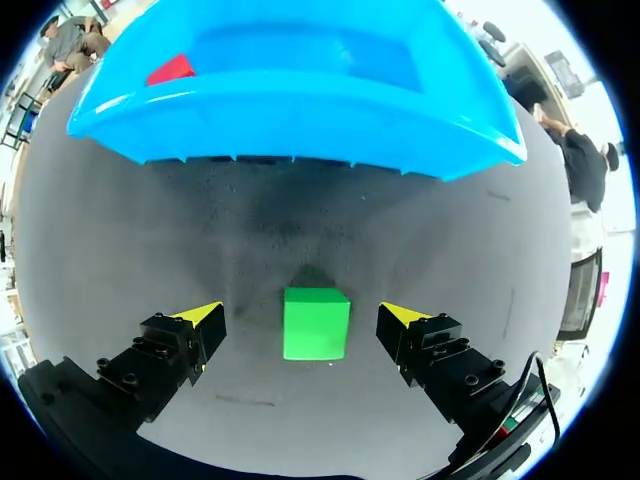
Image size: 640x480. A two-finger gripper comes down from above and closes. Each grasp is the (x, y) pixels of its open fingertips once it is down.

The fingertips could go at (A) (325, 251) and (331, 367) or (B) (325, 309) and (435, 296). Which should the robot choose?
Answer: A

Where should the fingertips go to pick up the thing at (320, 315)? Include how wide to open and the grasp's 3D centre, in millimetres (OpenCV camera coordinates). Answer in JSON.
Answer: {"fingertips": [[263, 315], [357, 315]], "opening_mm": 52, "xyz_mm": [2, 45, 107]}

